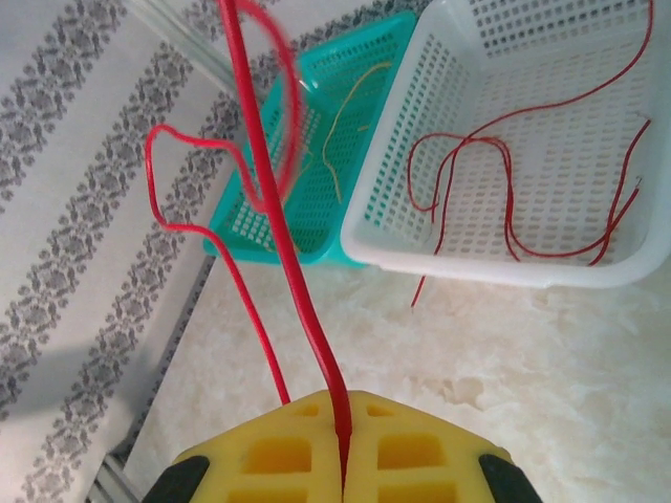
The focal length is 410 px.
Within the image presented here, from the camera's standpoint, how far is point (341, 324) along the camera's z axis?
19.83 inches

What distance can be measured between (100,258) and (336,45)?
0.512 m

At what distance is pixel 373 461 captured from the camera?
0.062 m

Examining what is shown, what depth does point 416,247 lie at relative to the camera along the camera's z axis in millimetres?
456

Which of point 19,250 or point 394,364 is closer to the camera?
point 394,364

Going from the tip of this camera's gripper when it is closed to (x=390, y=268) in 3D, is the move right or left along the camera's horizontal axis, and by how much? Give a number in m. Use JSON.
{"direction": "right", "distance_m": 0.047}

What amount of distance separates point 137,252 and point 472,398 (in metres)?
0.614

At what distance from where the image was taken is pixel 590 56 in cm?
43.2

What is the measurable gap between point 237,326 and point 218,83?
0.498 m

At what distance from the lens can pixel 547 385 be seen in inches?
13.25

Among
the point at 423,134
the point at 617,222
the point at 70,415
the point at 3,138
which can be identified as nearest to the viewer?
the point at 617,222

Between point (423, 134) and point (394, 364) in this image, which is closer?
point (394, 364)

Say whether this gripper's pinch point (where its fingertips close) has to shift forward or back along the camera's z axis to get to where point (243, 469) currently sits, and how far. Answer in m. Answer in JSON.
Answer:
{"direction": "back", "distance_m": 0.031}

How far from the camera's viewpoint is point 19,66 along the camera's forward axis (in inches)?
23.44

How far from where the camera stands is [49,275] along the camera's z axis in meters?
0.638

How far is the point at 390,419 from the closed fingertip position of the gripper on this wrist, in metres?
0.021

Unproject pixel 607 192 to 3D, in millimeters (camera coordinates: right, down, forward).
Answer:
(242, -57, 363)

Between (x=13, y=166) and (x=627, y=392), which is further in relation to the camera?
(x=13, y=166)

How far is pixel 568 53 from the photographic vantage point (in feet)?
1.471

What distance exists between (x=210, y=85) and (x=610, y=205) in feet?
2.395

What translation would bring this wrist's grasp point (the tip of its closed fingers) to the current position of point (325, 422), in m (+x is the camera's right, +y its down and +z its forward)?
(-0.002, -0.005, -0.019)

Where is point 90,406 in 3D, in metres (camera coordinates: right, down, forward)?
(-0.414, 0.254, 0.690)

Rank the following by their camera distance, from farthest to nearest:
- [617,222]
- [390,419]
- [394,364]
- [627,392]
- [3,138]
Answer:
[3,138] > [394,364] > [617,222] > [627,392] > [390,419]

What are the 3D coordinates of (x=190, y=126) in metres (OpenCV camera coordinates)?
(-0.280, -0.249, 0.790)

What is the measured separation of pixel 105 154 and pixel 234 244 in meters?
0.294

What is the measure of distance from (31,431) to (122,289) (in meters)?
0.249

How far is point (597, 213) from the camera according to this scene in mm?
362
